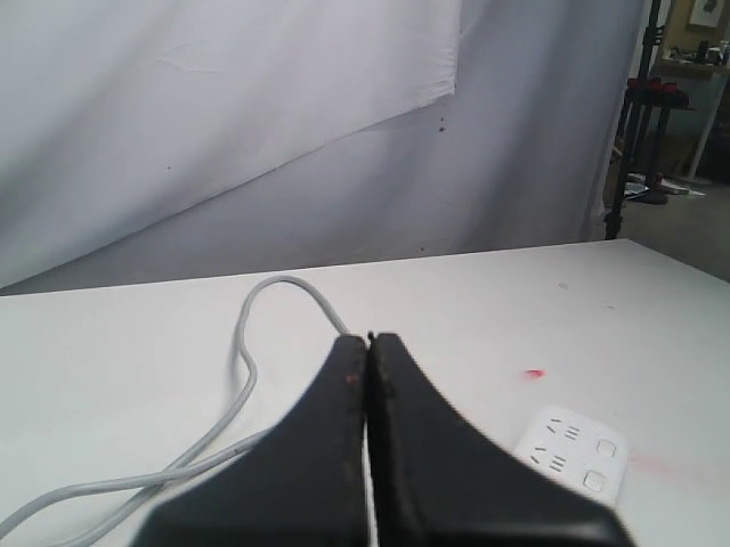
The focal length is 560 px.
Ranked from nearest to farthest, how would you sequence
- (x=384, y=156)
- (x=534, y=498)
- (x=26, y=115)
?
(x=534, y=498)
(x=26, y=115)
(x=384, y=156)

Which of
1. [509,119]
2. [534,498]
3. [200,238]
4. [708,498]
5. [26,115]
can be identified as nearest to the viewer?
[534,498]

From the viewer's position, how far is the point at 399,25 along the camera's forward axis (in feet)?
3.169

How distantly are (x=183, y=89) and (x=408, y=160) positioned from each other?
17.14 inches

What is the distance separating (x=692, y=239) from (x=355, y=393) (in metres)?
3.819

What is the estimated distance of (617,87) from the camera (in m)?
1.210

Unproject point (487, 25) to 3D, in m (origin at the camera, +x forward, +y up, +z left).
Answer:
(1.042, 0.410, -0.230)

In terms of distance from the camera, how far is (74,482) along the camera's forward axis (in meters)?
0.379

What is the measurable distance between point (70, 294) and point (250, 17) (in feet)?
1.589

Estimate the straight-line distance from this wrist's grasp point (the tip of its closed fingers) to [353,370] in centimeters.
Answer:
2.5

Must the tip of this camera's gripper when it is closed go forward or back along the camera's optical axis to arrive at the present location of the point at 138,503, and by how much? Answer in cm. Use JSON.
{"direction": "forward", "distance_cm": 24.6}

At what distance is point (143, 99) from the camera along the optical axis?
0.816m

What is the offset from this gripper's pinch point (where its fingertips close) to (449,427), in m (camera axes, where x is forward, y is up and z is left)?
(-0.041, 0.007, -0.011)

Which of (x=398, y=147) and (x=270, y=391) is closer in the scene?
(x=270, y=391)

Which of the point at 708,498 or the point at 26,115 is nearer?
the point at 708,498

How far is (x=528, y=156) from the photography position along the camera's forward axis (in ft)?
3.916

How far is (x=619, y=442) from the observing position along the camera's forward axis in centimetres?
42.9

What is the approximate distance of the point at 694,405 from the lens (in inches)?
21.29

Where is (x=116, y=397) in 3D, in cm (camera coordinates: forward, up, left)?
(46.4, -12.2, 20.1)

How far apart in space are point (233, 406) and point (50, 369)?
16.8 cm

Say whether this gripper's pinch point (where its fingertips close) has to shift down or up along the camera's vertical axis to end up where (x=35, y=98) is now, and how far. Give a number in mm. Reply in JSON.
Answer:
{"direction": "up", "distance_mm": 229}

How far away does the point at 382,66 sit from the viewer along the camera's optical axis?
981 millimetres

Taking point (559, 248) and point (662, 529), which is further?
point (559, 248)

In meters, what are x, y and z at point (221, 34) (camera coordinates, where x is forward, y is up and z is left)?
(0.839, 0.317, 0.209)

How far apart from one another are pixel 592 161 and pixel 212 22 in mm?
870

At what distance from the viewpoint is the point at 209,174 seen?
35.61 inches

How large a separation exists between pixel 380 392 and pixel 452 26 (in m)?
1.021
